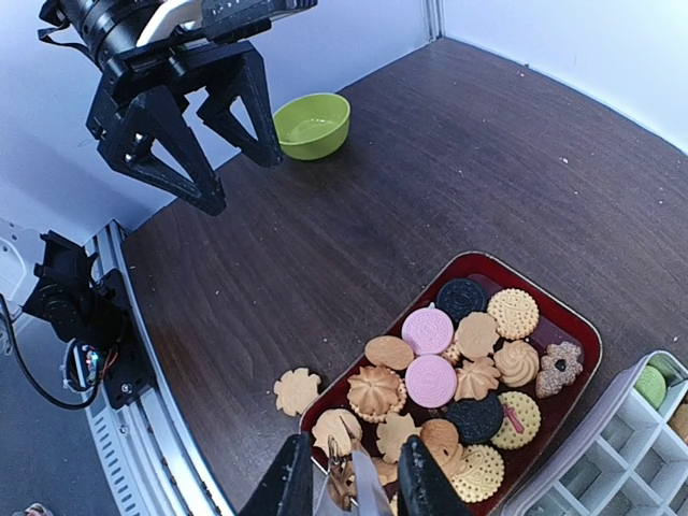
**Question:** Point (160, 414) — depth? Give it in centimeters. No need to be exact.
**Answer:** 32

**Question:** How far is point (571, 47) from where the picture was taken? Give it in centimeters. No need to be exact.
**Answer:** 45

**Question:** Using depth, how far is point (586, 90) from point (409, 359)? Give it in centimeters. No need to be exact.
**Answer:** 52

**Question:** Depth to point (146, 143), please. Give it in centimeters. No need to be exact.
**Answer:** 18

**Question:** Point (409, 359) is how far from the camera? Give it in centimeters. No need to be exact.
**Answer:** 29

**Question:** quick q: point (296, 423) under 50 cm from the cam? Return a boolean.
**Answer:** True

